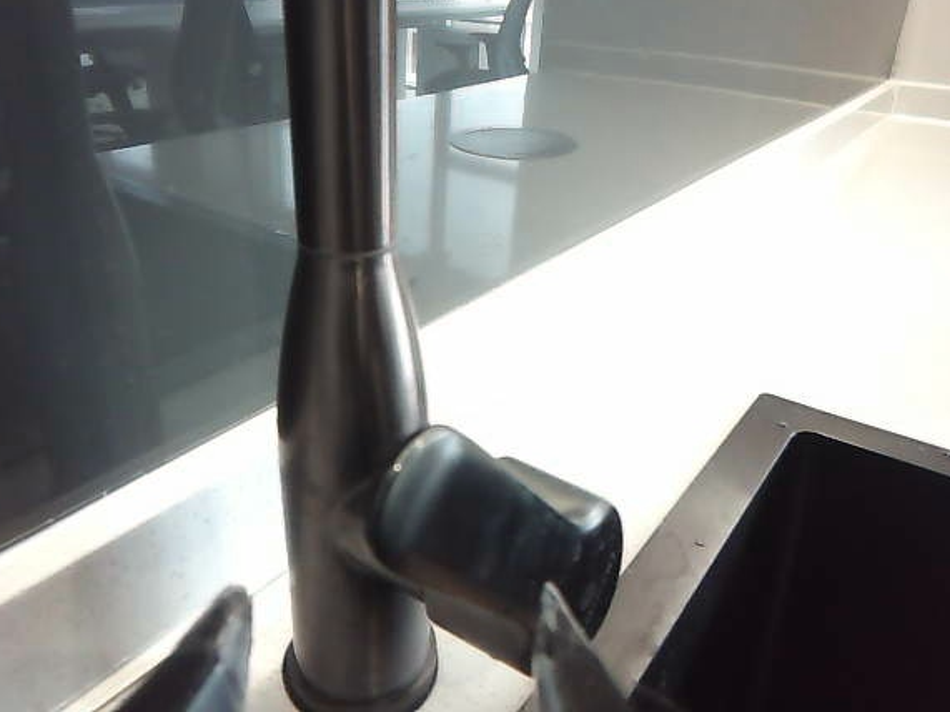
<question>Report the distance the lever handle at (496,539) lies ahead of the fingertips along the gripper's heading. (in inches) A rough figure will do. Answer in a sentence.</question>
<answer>The forward offset of the lever handle at (496,539) from the gripper's fingertips along the approach axis is 2 in.</answer>
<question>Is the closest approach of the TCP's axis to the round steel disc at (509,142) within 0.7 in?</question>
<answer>no</answer>
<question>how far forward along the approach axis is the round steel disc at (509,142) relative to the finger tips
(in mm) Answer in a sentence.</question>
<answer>To be level with the round steel disc at (509,142), the gripper must still advance 316 mm.</answer>
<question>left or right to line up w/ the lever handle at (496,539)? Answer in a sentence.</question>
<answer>The lateral correction needed for the lever handle at (496,539) is to the right.</answer>
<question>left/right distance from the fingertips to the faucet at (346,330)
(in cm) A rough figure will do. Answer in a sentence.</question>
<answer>The lateral shift required before the jaws line up with the faucet at (346,330) is 2 cm to the left.</answer>
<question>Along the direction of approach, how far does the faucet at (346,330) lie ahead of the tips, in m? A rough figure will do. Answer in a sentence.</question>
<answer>Measured along the approach axis, the fingertips are short of the faucet at (346,330) by 0.09 m.</answer>
